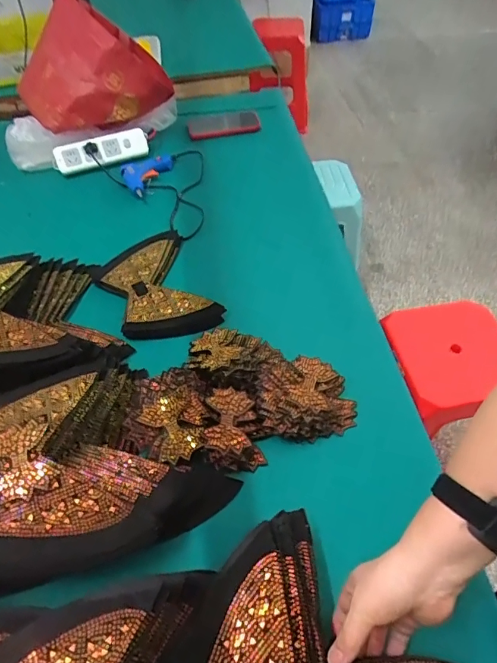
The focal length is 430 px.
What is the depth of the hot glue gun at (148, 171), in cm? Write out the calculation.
Edge pixels: (132, 193), (171, 155)
True span: about 11.2 cm
Apparent span = sqrt((171 - 132)^2 + (193 - 155)^2) = 54 px
Distance = focal length * true span / apparent span = 430 * 11.2 / 54 = 89.2 cm
